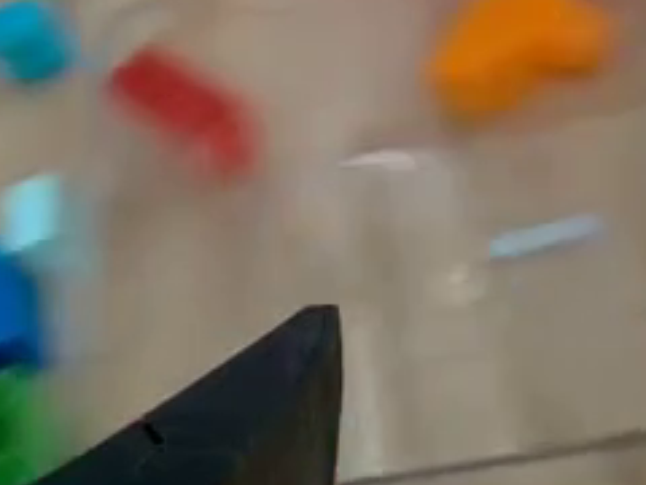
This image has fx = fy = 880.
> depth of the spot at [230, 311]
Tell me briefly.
363 millimetres.
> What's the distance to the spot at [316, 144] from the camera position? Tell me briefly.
389 millimetres.
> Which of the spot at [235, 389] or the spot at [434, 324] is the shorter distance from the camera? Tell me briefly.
The spot at [235, 389] is nearer the lens.
